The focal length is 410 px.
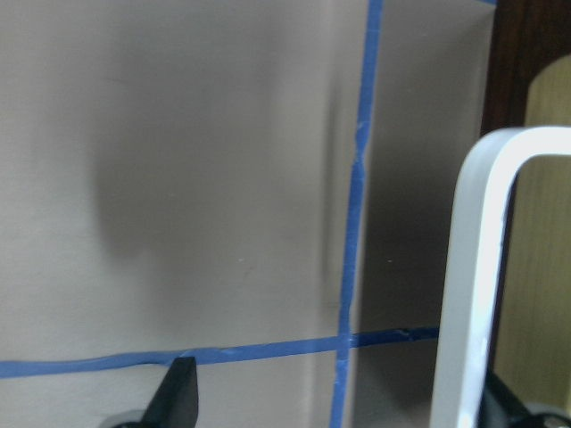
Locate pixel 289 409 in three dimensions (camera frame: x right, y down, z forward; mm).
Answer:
(1, 133, 283)

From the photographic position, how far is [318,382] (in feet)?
0.941

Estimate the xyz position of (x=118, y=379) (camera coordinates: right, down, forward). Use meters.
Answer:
(-0.098, 0.095, 0.240)

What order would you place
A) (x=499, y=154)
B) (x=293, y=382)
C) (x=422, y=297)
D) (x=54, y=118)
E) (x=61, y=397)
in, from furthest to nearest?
(x=422, y=297)
(x=293, y=382)
(x=61, y=397)
(x=54, y=118)
(x=499, y=154)

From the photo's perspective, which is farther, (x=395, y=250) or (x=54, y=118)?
(x=395, y=250)

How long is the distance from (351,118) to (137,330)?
0.182m

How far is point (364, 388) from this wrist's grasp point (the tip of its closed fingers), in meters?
0.162

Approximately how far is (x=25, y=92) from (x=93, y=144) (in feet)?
0.126

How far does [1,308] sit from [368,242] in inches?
8.55

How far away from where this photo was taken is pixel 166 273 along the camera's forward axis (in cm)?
23.9

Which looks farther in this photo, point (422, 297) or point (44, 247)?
point (422, 297)

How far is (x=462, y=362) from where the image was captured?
13.6cm

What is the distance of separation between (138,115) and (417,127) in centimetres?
17.8

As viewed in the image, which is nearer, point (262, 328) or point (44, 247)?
point (44, 247)

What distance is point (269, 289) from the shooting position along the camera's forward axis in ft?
0.864

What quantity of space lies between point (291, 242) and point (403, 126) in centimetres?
10.8

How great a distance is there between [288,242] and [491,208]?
13.7 centimetres

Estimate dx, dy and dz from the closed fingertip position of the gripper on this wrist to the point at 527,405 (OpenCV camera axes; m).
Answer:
(0.093, 0.026, 0.021)

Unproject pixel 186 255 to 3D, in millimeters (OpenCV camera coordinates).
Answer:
(-59, 23, 242)

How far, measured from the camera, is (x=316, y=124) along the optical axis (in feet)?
0.841

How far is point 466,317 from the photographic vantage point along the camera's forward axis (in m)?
0.146

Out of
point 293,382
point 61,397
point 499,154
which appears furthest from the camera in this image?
point 293,382

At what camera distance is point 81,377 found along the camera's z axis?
233mm

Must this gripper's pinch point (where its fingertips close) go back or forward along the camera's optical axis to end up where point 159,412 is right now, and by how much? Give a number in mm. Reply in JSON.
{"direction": "back", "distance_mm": 49}

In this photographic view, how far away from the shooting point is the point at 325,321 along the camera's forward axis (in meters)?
0.281

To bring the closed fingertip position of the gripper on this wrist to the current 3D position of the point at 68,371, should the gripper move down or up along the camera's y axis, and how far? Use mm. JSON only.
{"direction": "down", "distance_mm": 29}

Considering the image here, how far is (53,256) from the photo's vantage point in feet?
0.714
